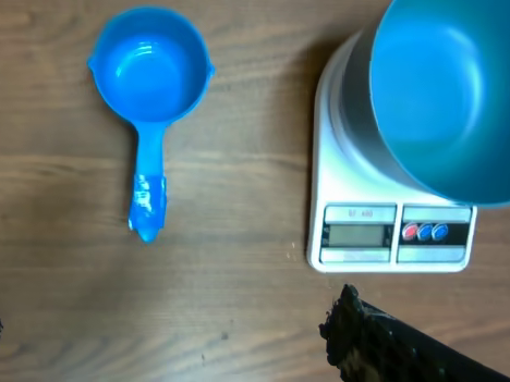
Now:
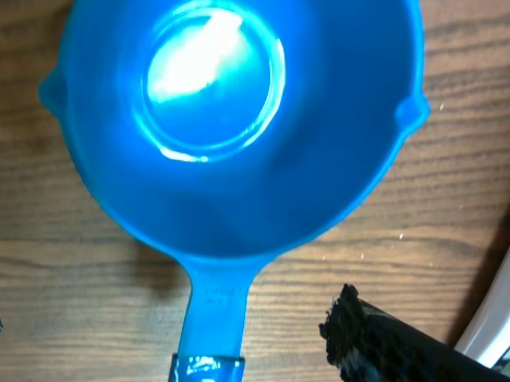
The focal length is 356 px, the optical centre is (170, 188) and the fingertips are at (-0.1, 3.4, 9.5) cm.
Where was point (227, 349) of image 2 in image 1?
[156, 172]
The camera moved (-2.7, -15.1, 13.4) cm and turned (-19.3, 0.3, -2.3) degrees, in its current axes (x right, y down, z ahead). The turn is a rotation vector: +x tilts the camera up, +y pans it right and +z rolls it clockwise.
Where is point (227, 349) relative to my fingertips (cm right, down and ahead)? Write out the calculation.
In image 1: (156, 172)
Lens distortion: small
Without the rotation = (156, 172) rotated by (19.3, -0.3, 2.3) degrees = (156, 44)
Disparity in y = 44 - 349 = -305 px
Pixels from centre = 44 - 188 = -144 px
Depth = (focal length * move down - pixels from centre * move ahead) / disparity = (356 * (-15.1) - (-144) * 13.4) / (-305) = (-5375.6 - (-1929.6)) / (-305) = -3446 / (-305) = 11.3 cm
Right of the camera = (x - centre x) * depth / focal length = (227 - 170) * 11.3 / 356 = 1.8 cm
Down from the camera = (y - centre y) * depth / focal length = (349 - 188) * 11.3 / 356 = 5.1 cm
From the fingertips = (right, down, depth) - fingertips = (1.8, 5.1, 11.3) - (-0.1, 3.4, 9.5) = (1.9, 1.7, 1.8) cm
Between the fingers? no
